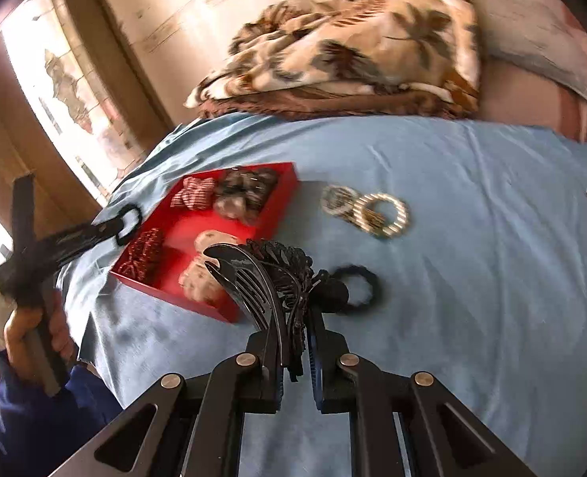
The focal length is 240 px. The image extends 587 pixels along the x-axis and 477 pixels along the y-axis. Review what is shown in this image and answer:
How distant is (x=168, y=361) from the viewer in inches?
8.58

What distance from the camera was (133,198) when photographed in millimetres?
533

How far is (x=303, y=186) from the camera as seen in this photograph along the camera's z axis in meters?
0.362

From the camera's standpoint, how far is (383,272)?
229mm

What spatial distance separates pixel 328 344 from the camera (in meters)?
0.082

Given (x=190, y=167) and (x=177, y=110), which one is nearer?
(x=190, y=167)

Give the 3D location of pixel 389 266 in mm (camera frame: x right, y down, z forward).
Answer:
(97, 28, 232)

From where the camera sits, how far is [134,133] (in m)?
0.966

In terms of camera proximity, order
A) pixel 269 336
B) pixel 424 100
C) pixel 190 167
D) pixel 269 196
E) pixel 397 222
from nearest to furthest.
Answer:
1. pixel 269 336
2. pixel 397 222
3. pixel 269 196
4. pixel 424 100
5. pixel 190 167

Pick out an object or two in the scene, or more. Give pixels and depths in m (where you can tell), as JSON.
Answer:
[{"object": "small black hair band", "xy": [362, 290]}, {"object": "tray", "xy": [272, 205], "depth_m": 0.297}]

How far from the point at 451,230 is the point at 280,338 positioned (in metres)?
0.239

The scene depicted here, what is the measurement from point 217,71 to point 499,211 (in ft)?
2.723

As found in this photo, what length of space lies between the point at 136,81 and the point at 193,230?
3.821ft

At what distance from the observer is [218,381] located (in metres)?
0.061

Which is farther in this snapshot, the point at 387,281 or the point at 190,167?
the point at 190,167

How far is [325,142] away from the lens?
17.23 inches

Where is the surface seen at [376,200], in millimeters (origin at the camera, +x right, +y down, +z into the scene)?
(107, -50, 298)

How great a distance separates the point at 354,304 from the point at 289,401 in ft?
0.345
